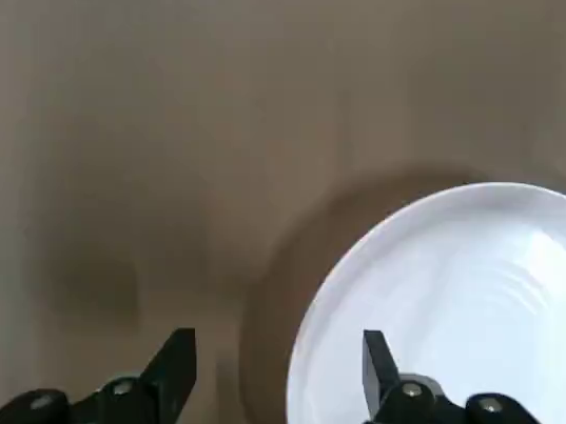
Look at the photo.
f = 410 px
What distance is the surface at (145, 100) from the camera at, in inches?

6.8 in.

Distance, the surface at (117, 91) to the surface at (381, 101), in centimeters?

11.3 cm.

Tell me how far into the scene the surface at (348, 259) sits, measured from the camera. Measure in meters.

0.172 m.

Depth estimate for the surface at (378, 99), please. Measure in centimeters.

18.4 cm.

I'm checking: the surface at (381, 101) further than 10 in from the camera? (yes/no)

No.

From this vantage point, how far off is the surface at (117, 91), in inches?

6.7 in.

